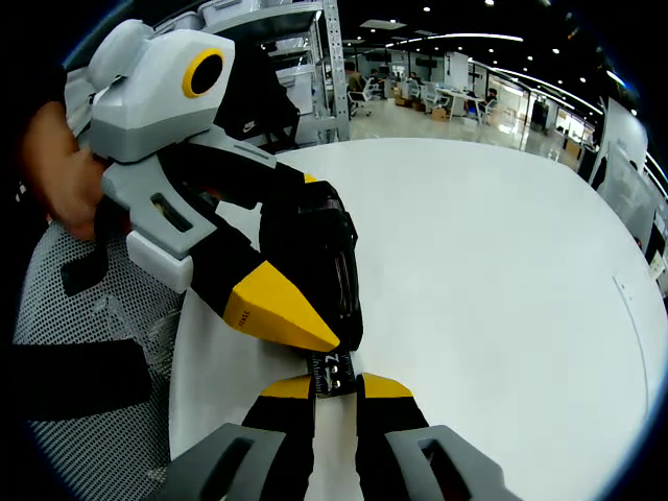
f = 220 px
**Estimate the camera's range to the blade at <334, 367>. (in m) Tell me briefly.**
Approximately 0.111 meters.

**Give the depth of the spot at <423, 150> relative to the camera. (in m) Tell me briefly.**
It's roughly 0.352 meters from the lens.

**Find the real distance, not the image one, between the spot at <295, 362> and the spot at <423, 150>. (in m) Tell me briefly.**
Close to 0.400 meters.

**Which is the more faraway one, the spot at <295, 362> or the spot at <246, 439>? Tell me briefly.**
I think the spot at <295, 362>.

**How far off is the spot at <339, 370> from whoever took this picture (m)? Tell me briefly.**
I'd say 0.111 meters.

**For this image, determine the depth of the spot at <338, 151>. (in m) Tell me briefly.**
It's roughly 0.383 meters from the lens.

